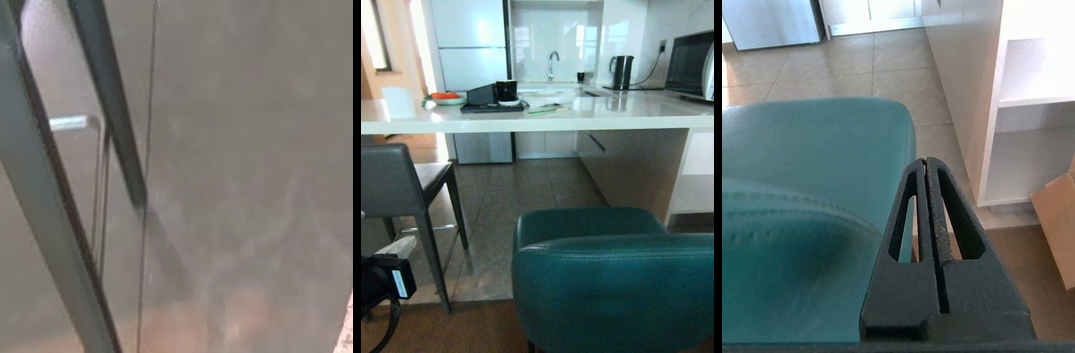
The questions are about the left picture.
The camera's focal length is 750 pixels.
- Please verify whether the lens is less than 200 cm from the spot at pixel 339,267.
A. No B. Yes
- B
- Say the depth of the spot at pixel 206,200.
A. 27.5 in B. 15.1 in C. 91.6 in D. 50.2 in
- D
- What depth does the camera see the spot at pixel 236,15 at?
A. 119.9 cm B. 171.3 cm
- B
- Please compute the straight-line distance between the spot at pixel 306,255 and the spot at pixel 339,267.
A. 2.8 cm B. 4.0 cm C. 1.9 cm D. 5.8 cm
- D
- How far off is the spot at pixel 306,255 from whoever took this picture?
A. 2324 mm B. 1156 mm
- B
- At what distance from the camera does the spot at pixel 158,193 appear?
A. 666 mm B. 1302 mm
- B
